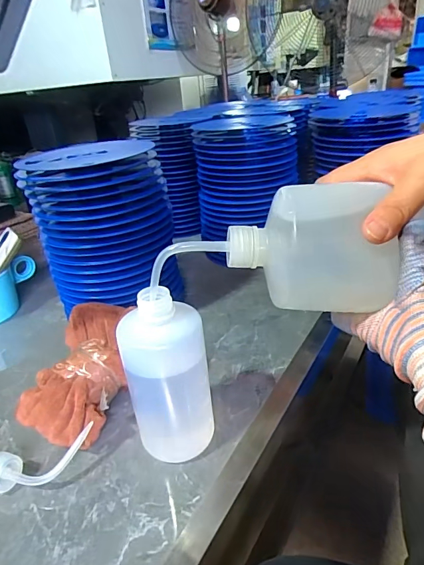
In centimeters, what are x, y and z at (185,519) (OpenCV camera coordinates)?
(-2.2, 19.0, 31.6)

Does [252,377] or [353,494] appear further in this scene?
[353,494]

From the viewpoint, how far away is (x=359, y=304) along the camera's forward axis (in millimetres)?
276

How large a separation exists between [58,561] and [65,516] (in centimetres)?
3.5

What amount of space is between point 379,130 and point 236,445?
81.59 inches

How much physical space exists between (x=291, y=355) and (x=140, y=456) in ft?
0.702

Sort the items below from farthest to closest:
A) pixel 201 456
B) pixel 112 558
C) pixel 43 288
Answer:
pixel 43 288 > pixel 201 456 > pixel 112 558

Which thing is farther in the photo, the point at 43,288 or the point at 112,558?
the point at 43,288

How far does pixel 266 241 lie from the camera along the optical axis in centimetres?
28.8

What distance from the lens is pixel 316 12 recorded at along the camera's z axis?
1865 mm

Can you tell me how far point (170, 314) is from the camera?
0.315 m

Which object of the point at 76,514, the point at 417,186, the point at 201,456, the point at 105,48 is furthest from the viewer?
the point at 105,48

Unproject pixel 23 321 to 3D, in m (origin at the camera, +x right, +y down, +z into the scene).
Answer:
(-0.298, 0.061, 0.622)

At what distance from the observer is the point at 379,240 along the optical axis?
25.6 centimetres

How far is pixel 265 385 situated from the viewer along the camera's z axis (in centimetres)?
44.2

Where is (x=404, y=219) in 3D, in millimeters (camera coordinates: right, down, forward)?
(126, -42, 257)

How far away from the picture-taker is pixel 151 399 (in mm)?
348

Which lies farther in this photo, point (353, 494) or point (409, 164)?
point (353, 494)

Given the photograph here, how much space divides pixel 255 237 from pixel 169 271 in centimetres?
29.5

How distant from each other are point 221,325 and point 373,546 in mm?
521

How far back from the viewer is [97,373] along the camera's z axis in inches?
15.47

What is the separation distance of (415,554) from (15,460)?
382 millimetres

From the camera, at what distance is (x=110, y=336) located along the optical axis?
40.6cm
